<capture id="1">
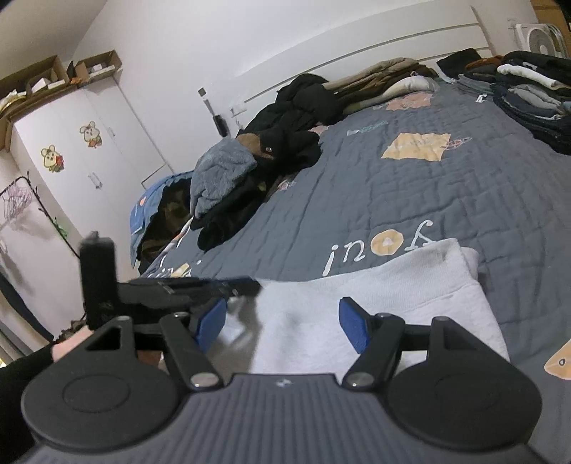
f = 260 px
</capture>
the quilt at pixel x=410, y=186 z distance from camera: 518 millimeters
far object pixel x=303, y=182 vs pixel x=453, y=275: Pixel x=303, y=182
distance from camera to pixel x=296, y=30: 1316 millimeters
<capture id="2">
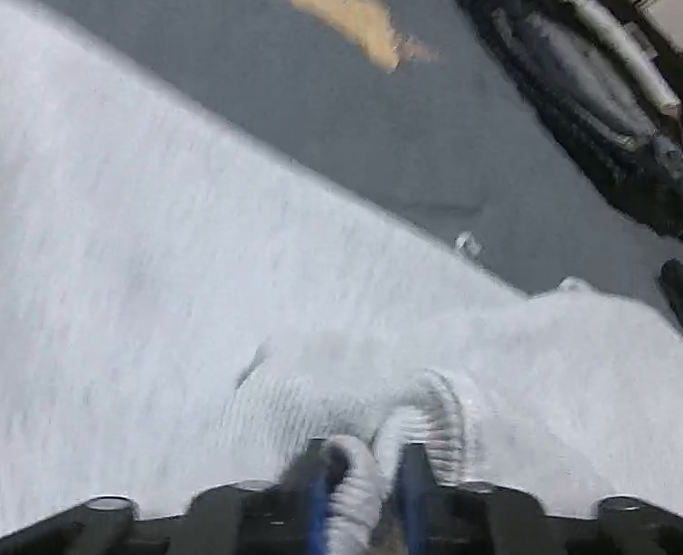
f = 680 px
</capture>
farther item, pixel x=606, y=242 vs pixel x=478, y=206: Pixel x=606, y=242
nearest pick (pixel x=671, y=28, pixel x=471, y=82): Pixel x=471, y=82
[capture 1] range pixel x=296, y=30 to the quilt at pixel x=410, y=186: 1470 millimeters
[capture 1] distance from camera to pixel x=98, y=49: 1658 millimeters
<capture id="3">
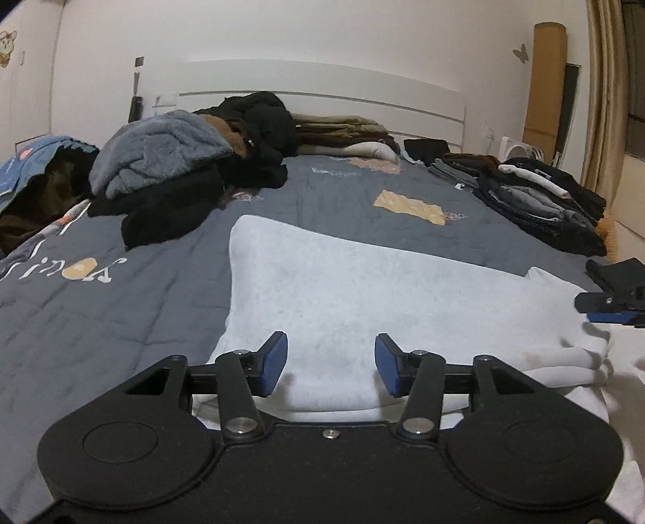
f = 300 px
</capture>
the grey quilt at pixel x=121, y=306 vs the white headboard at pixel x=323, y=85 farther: The white headboard
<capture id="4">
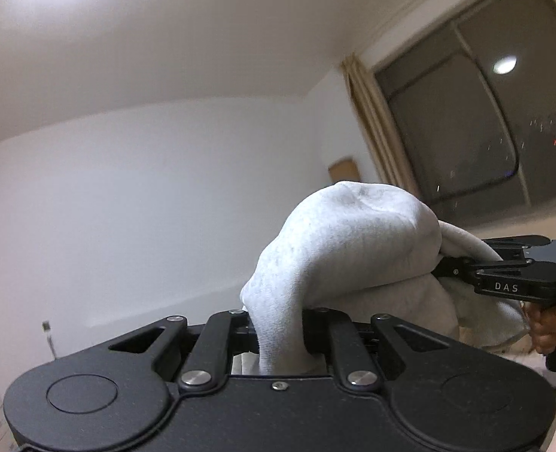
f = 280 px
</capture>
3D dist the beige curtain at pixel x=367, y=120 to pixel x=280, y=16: 956 millimeters
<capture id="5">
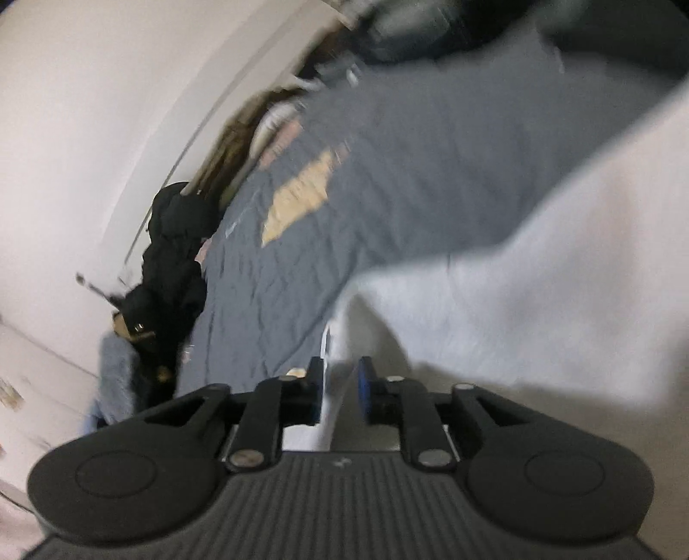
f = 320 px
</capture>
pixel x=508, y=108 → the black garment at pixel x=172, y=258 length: 1227 millimeters
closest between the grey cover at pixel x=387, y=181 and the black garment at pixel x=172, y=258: The grey cover
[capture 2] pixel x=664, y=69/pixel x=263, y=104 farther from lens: Pixel x=664, y=69
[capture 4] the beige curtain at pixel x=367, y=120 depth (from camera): 1882 millimeters
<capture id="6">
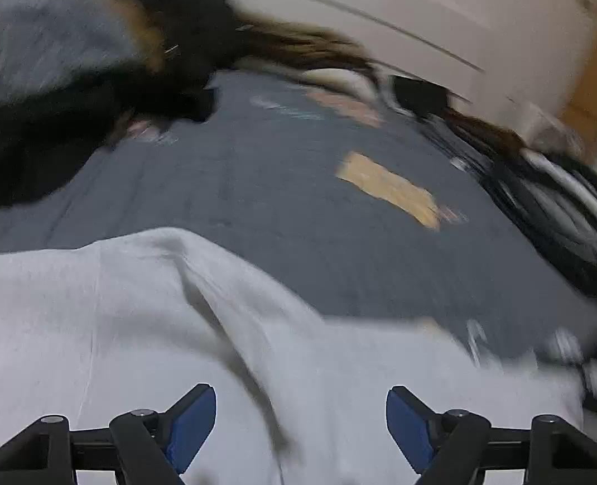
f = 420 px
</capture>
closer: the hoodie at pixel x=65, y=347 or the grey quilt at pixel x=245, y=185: The hoodie
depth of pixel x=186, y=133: 634 millimeters
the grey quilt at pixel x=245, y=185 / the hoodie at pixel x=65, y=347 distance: 358 millimeters
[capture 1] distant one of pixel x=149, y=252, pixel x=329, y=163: Pixel x=149, y=252
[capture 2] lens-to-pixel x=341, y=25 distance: 636 millimeters
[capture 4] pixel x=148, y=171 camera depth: 1967 millimeters
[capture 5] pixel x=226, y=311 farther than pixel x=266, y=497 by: 539 millimeters
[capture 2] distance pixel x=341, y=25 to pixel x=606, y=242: 367 millimeters
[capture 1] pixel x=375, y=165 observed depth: 668 millimeters
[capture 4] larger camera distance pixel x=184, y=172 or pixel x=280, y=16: Pixel x=184, y=172
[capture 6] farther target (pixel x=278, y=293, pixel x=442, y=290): Pixel x=442, y=290
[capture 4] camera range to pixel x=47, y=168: 1628 millimeters
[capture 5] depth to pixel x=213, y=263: 858 millimeters
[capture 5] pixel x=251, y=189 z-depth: 950 millimeters
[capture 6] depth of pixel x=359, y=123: 1085 millimeters
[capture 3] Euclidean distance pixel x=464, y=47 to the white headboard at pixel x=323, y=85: 1004 millimeters
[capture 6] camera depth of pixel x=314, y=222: 529 millimeters
